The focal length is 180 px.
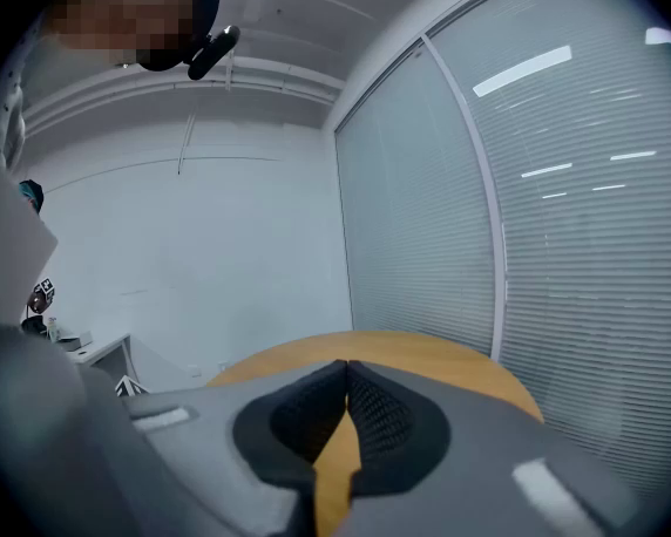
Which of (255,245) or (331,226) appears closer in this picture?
(255,245)

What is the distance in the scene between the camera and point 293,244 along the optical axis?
62.02 inches

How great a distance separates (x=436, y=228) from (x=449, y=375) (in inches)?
24.53

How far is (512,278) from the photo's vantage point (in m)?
0.459

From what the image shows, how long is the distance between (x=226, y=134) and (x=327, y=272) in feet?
5.589

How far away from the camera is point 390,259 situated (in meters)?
1.042

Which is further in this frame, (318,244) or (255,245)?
(318,244)

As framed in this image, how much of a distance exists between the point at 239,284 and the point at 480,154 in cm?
170.4

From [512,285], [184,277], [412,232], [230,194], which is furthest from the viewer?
[230,194]

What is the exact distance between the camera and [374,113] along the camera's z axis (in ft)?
3.329

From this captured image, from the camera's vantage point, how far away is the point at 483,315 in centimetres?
55.8

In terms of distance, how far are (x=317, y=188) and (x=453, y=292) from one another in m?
1.545

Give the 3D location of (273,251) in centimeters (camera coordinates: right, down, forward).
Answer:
(-53.4, -14.8, 149.9)

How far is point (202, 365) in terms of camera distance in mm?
1178

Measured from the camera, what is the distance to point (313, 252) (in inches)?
64.87

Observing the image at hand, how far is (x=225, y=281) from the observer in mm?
1321

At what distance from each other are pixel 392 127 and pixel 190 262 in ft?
5.690

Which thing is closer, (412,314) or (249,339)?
(412,314)

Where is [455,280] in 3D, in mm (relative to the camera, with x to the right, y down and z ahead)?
(523, 51, 672)

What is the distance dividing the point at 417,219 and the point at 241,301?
1.405 m

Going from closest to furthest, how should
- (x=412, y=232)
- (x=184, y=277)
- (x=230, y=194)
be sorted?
(x=412, y=232) → (x=184, y=277) → (x=230, y=194)

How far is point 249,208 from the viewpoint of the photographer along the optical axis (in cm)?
143.4

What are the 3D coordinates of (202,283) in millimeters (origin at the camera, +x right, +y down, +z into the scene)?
(-1064, 109, 1242)
